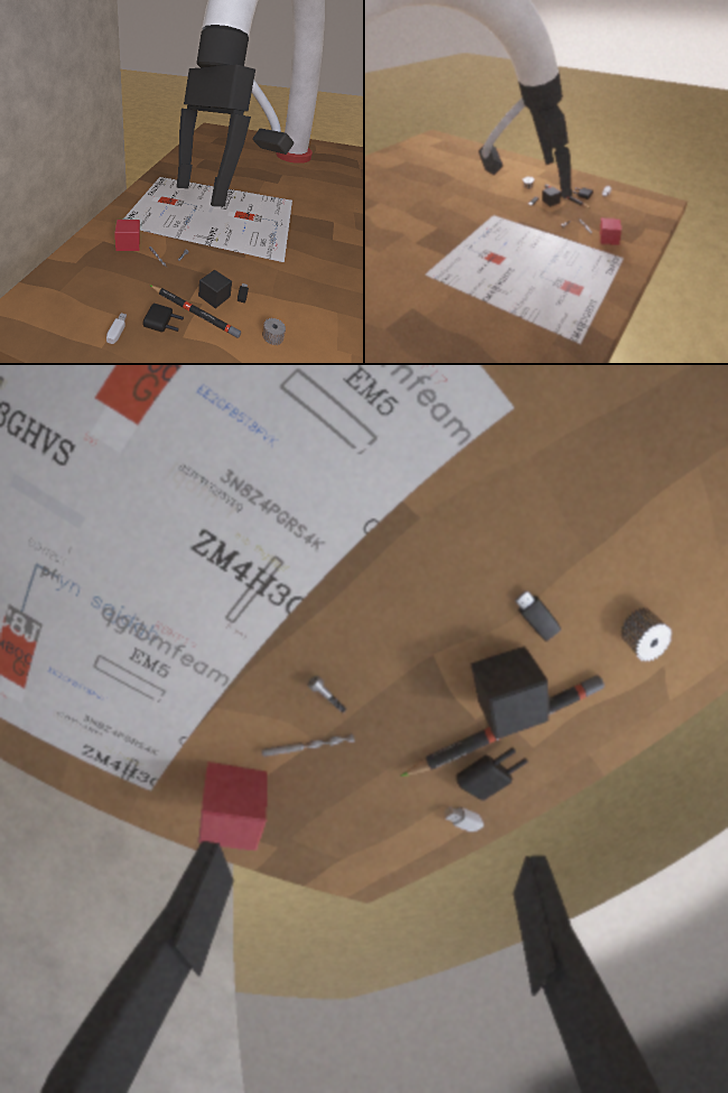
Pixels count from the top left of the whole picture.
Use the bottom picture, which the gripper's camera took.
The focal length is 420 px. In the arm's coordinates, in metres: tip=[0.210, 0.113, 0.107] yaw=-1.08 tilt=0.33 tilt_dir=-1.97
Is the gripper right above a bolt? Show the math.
Bolt: pixel (324, 692)
Spot straight below the gripper: (338, 660)
Gap right in the picture: about -0.009 m
Gap up in the picture: about -0.015 m
Picture right, in the arm's axes = (cos(yaw), sin(yaw)) = (cos(-1.08), sin(-1.08)) = (0.471, -0.882)
Picture up, in the arm's axes = (-sin(yaw), cos(yaw)) = (0.882, 0.471)
Move = gap right * picture right + gap up * picture up = -0.009 * (0.471, -0.882) + (-0.015) * (0.882, 0.471) = (-0.017, 0.001) m
Goal = tip + move = (0.210, 0.113) + (-0.017, 0.001) = (0.193, 0.114) m
Distance to move = sqrt((-0.017)^2 + 0.001^2) = 0.017 m
Lined up (within 0.02 m)? 0.017 < 0.02, so yes
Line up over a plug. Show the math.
Plug: pixel (537, 616)
Spot straight below the gripper: (338, 660)
Gap right in the picture: about 0.101 m
Gap up in the picture: about 0.021 m
Picture right, in the arm's axes = (cos(yaw), sin(yaw)) = (cos(-1.08), sin(-1.08)) = (0.471, -0.882)
Picture up, in the arm's axes = (-sin(yaw), cos(yaw)) = (0.882, 0.471)
Move = gap right * picture right + gap up * picture up = 0.101 * (0.471, -0.882) + 0.021 * (0.882, 0.471) = (0.066, -0.079) m
Goal = tip + move = (0.210, 0.113) + (0.066, -0.079) = (0.276, 0.034) m
Distance to move = sqrt(0.066^2 + (-0.079)^2) = 0.103 m
Lined up before moving (within 0.02 m)? 0.103 >= 0.02, so no
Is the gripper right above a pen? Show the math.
Pen: pixel (485, 735)
Spot straight below the gripper: (338, 660)
Gap right in the picture: about 0.085 m
Gap up in the picture: about -0.064 m
Picture right, in the arm's axes = (cos(yaw), sin(yaw)) = (cos(-1.08), sin(-1.08)) = (0.471, -0.882)
Picture up, in the arm's axes = (-sin(yaw), cos(yaw)) = (0.882, 0.471)
Move = gap right * picture right + gap up * picture up = 0.085 * (0.471, -0.882) + (-0.064) * (0.882, 0.471) = (-0.016, -0.105) m
Goal = tip + move = (0.210, 0.113) + (-0.016, -0.105) = (0.194, 0.008) m
Distance to move = sqrt((-0.016)^2 + (-0.105)^2) = 0.106 m
Lined up (within 0.02 m)? 0.106 >= 0.02, so no
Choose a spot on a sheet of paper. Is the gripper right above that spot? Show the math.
Sheet of paper: pixel (154, 528)
Spot straight below the gripper: (338, 660)
Gap right in the picture: about -0.071 m
Gap up in the picture: about 0.081 m
Picture right, in the arm's axes = (cos(yaw), sin(yaw)) = (cos(-1.08), sin(-1.08)) = (0.471, -0.882)
Picture up, in the arm's axes = (-sin(yaw), cos(yaw)) = (0.882, 0.471)
Move = gap right * picture right + gap up * picture up = -0.071 * (0.471, -0.882) + 0.081 * (0.882, 0.471) = (0.038, 0.101) m
Goal = tip + move = (0.210, 0.113) + (0.038, 0.101) = (0.248, 0.214) m
Distance to move = sqrt(0.038^2 + 0.101^2) = 0.108 m
Lined up (within 0.02 m)? 0.108 >= 0.02, so no
